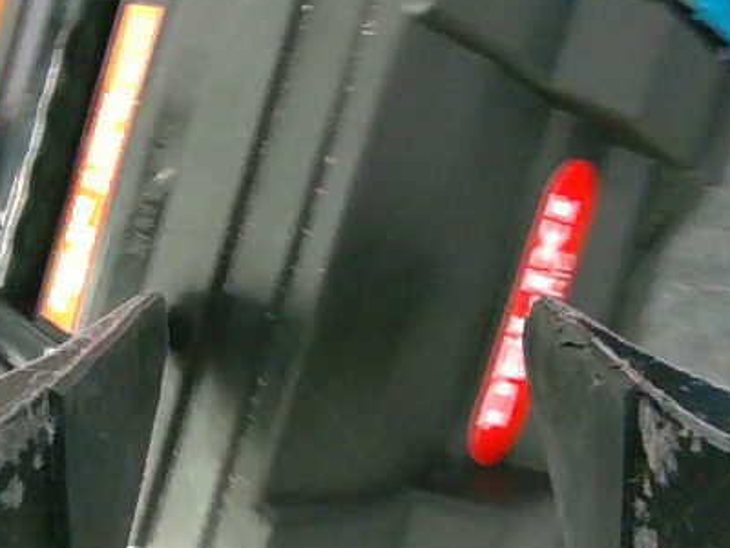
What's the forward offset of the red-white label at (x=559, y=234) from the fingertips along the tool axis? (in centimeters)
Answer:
Roughly 2.8 cm
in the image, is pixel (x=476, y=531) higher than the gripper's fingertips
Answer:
No
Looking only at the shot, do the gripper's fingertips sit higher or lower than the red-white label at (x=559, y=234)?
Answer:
Lower
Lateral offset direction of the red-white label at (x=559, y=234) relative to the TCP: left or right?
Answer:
Right
